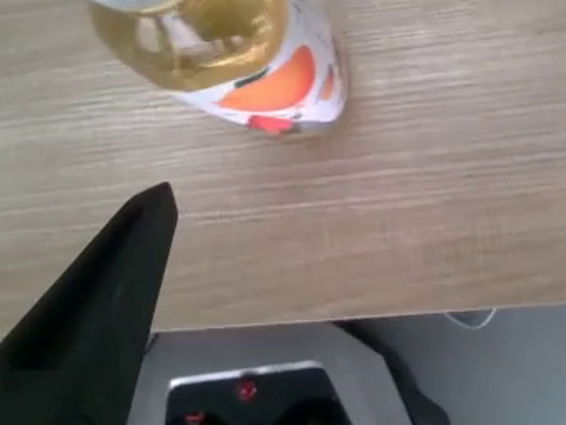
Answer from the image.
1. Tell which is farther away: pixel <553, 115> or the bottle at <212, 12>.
Pixel <553, 115>
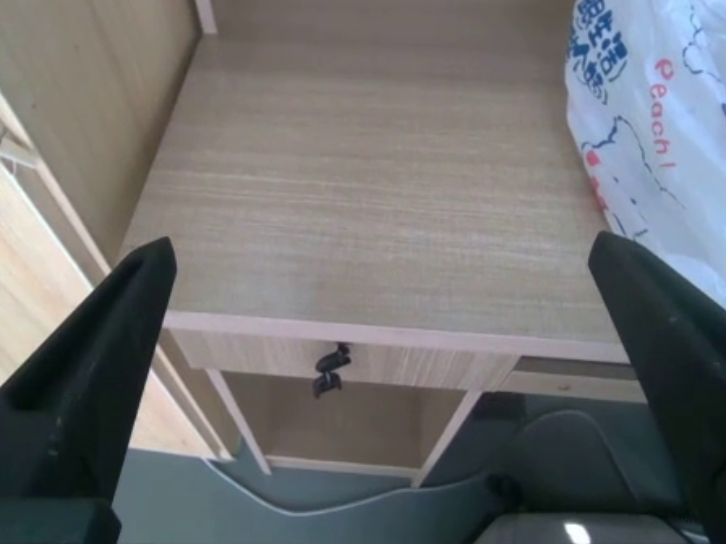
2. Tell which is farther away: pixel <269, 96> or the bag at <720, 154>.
Pixel <269, 96>
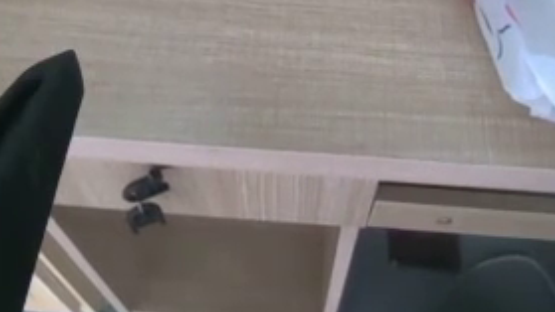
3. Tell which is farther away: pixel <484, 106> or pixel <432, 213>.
Pixel <432, 213>
